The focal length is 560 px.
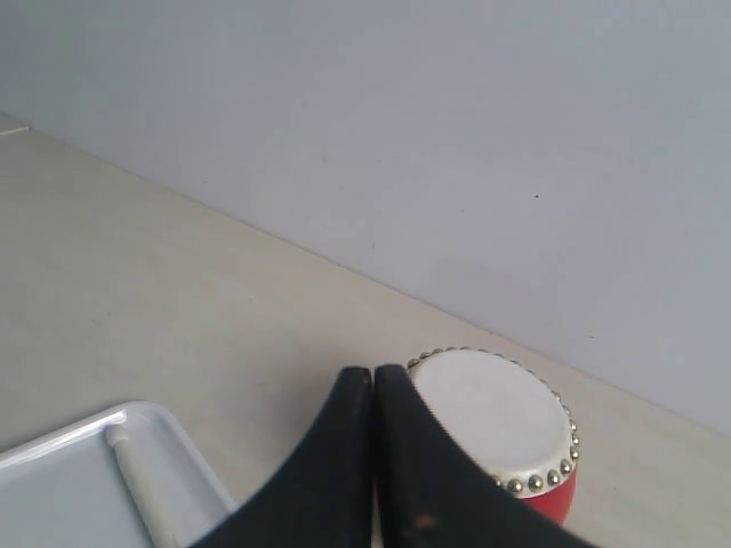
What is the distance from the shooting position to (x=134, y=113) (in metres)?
0.772

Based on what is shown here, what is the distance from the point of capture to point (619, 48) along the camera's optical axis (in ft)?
1.489

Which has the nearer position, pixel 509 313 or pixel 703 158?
pixel 703 158

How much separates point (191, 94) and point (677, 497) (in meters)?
0.663

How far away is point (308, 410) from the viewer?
488 mm

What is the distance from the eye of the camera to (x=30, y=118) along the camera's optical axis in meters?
0.896

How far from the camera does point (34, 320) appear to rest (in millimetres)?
534

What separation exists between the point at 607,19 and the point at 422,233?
0.879 ft

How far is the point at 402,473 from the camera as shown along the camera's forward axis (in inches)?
3.04

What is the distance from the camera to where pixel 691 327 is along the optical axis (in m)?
0.516

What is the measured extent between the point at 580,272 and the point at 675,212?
0.326 feet

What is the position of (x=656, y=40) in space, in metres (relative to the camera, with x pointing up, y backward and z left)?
(0.163, -0.439, -0.226)

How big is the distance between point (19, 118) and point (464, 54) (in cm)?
75.4

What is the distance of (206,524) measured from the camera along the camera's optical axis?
0.386m

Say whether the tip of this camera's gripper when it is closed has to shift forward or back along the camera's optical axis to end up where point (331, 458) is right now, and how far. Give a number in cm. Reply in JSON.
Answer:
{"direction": "back", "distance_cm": 3.9}

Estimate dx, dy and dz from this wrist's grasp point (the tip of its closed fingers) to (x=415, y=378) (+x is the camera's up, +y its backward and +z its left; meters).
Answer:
(-0.052, -0.261, -0.033)

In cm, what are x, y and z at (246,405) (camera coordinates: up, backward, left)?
(-13.2, -48.2, 10.1)

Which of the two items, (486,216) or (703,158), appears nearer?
(703,158)

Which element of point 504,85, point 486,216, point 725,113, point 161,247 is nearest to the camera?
point 725,113

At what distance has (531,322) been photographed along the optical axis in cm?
59.6

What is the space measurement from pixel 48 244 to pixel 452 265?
1.492ft

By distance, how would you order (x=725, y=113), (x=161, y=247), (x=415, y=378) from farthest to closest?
(x=161, y=247) > (x=725, y=113) > (x=415, y=378)

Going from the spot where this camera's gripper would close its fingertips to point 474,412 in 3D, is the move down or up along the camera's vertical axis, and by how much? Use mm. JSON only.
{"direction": "down", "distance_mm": 71}

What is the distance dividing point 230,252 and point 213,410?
0.251 meters

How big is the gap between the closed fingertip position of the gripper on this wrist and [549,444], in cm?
27.2

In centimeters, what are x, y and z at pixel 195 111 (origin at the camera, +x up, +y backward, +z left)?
(17.7, -71.4, 21.2)

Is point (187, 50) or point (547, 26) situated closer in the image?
point (547, 26)
